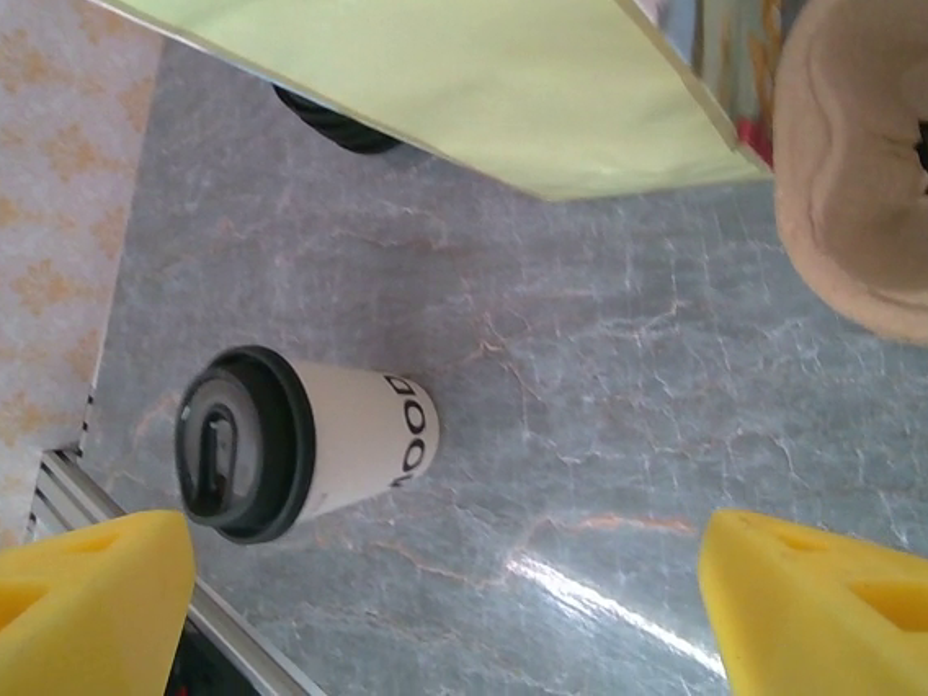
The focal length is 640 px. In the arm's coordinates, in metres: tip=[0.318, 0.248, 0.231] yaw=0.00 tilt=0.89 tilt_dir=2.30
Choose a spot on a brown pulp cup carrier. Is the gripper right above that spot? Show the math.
Brown pulp cup carrier: at (866, 116)
Where the gripper would land: (778, 451)
Error right in the image ≈ 0.049 m
Error up in the image ≈ 0.096 m
Image right, in the arm's axes = (cos(yaw), sin(yaw)) = (cos(0.00), sin(0.00)) = (1.000, 0.000)
Image up, in the arm's axes = (-sin(yaw), cos(yaw)) = (0.000, 1.000)
Move = error right × image right + error up × image up = 0.049 × (1.000, 0.000) + 0.096 × (0.000, 1.000) = (0.049, 0.096) m
Target = tip + move = (0.318, 0.248) + (0.049, 0.096) = (0.367, 0.344) m
Distance to move = √(0.049² + 0.096²) = 0.108 m
Lined up (within 0.02 m)? 0.108 ≥ 0.02, so no
